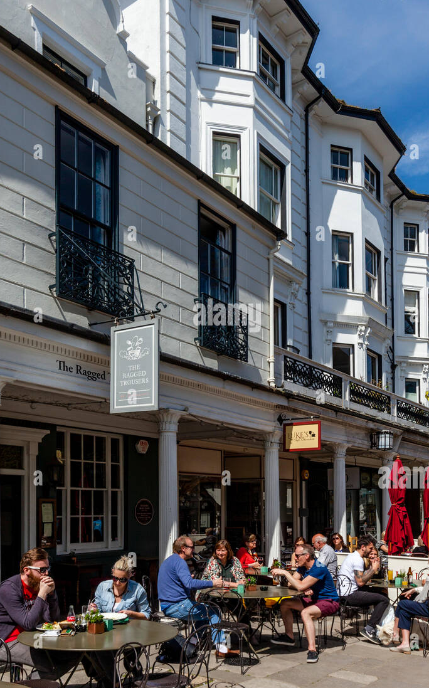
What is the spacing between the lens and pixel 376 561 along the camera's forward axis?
12201 millimetres

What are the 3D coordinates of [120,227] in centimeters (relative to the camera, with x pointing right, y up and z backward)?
(-146, 181, -1138)

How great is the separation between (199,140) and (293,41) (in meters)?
5.06

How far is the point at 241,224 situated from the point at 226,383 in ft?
11.3

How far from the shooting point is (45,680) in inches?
250

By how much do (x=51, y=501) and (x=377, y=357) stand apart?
49.8ft

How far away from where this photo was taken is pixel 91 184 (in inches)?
436

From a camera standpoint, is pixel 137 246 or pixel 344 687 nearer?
pixel 344 687

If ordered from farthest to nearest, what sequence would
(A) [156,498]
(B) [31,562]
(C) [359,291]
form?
1. (C) [359,291]
2. (A) [156,498]
3. (B) [31,562]

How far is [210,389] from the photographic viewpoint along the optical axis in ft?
43.7

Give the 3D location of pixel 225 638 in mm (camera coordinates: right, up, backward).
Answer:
(142, -3805, -9463)

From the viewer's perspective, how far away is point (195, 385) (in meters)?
12.9

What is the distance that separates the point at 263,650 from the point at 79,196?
697 cm

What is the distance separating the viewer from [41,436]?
1244 centimetres

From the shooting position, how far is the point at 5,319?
8.78 metres

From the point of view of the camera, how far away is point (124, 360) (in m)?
10.1

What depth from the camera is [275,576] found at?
11.5 m

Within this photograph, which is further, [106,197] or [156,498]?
[156,498]

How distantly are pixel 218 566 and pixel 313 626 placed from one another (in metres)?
1.47

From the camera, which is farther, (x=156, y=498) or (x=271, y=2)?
(x=271, y=2)

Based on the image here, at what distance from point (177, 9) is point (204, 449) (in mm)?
10223

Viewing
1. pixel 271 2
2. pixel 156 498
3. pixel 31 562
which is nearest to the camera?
pixel 31 562

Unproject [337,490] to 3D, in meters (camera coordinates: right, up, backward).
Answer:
(3.13, -3.71, -18.52)
